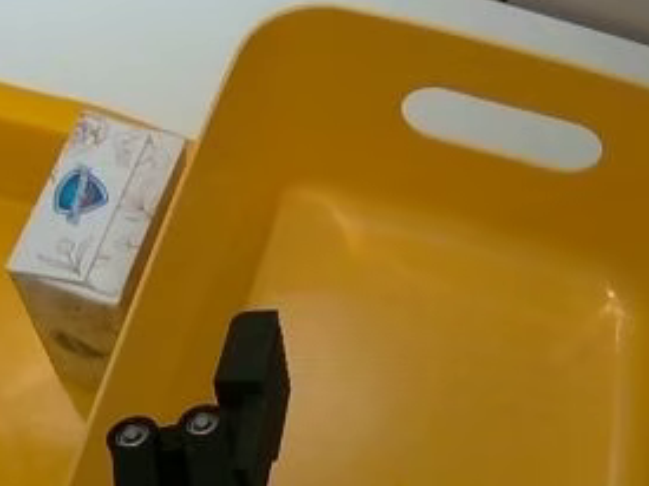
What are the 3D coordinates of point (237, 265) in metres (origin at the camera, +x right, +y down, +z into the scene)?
(-0.034, 0.009, 0.386)

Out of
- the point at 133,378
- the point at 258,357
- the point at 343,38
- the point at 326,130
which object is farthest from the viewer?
the point at 326,130

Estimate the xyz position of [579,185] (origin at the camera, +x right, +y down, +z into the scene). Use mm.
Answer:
(104, -24, 370)

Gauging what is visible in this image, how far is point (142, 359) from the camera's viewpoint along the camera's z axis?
0.29m

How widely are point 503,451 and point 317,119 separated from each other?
0.516 ft

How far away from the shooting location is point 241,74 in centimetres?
33.0

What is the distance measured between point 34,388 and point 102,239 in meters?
0.11

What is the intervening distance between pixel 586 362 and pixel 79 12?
0.29 meters

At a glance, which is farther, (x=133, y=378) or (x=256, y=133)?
(x=256, y=133)

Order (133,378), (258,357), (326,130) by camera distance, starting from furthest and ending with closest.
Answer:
(326,130), (133,378), (258,357)

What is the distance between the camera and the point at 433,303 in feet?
1.33

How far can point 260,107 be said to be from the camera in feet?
1.17

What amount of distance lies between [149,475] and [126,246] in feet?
0.49

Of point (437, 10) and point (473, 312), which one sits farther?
point (437, 10)

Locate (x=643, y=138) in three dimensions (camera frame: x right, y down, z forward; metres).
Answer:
(0.119, -0.039, 0.334)

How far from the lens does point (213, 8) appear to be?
46.3 cm

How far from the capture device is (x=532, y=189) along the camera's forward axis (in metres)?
0.38

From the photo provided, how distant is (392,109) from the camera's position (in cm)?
36.0

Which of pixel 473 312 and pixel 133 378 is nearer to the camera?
pixel 133 378

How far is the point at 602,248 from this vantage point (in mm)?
403

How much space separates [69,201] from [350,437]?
5.91 inches

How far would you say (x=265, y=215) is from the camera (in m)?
0.41

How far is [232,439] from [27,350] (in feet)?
0.79
